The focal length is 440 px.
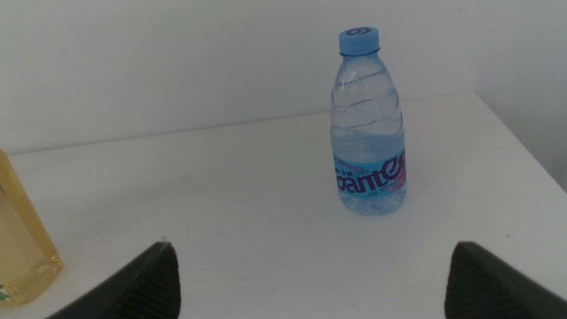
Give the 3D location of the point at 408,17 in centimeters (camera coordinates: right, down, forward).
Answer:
(15.9, -18.1, 56.5)

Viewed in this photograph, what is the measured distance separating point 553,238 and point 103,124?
582 mm

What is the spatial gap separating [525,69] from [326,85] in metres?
0.264

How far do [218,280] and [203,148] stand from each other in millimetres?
262

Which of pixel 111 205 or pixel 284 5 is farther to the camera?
pixel 284 5

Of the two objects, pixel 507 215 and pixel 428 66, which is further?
pixel 428 66

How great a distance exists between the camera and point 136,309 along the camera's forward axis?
0.297 ft

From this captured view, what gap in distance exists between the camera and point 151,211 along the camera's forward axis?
477 millimetres

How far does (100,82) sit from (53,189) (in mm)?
163

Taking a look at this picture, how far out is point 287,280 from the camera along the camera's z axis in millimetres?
356

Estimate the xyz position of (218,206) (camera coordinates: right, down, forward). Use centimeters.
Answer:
(-6.8, 5.0, 46.4)

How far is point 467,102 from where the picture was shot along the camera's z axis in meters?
0.596

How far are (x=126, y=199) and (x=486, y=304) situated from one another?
0.468 metres

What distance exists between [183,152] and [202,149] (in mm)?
25

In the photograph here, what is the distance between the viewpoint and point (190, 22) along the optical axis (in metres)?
0.578

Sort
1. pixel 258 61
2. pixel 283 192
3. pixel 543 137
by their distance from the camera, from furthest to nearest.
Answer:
1. pixel 543 137
2. pixel 258 61
3. pixel 283 192

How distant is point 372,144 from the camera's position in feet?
1.229

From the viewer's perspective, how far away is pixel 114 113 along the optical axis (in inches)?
25.52

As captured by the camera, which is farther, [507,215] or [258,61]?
[258,61]

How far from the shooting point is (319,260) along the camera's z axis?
370 mm

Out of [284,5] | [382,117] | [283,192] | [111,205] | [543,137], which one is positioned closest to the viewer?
[382,117]

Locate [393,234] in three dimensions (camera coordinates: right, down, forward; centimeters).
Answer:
(9.5, 6.5, 38.5)

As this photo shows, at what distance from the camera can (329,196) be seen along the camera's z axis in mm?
452
